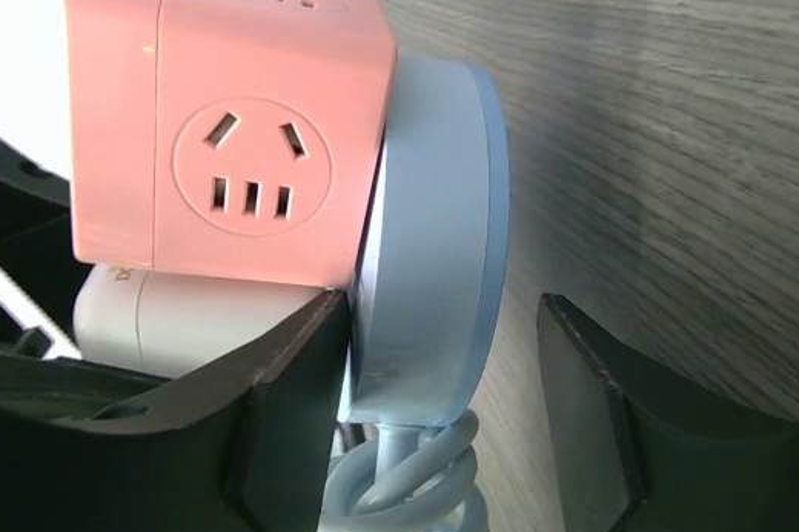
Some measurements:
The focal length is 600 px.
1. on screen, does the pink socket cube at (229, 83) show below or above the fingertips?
Above
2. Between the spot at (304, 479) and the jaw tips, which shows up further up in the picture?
The jaw tips
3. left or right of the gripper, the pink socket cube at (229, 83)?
Left
